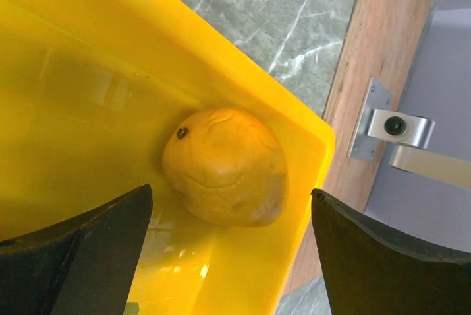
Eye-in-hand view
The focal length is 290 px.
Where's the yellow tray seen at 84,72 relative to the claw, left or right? It's left for the yellow tray seen at 84,72.
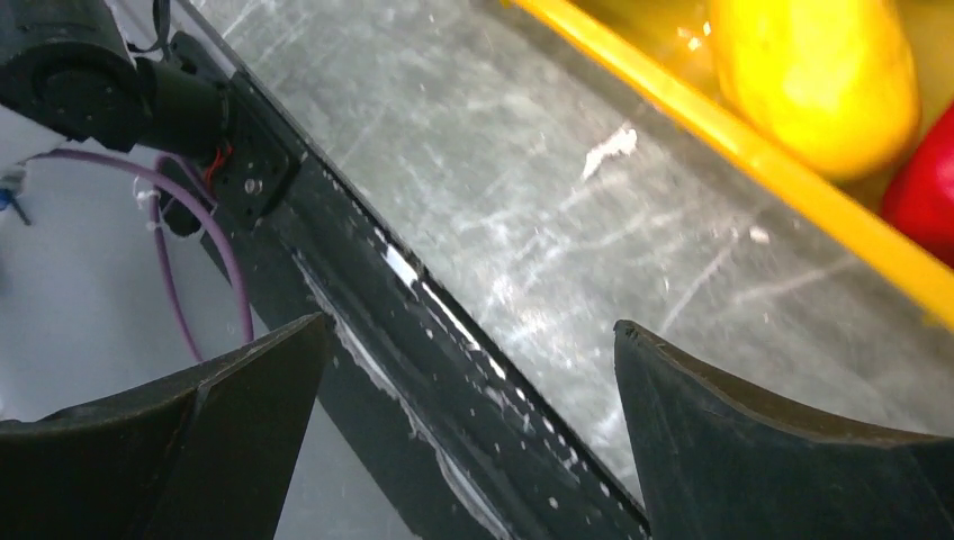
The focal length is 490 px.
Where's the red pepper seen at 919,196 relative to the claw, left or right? It's right for the red pepper seen at 919,196.
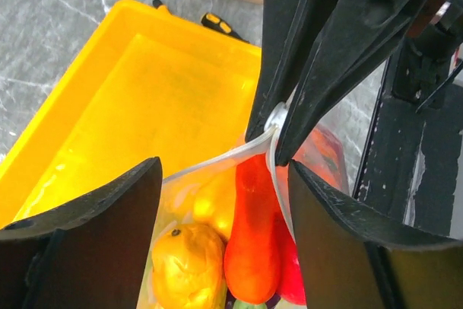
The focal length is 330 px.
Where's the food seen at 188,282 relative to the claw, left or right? It's left for the food seen at 188,282.
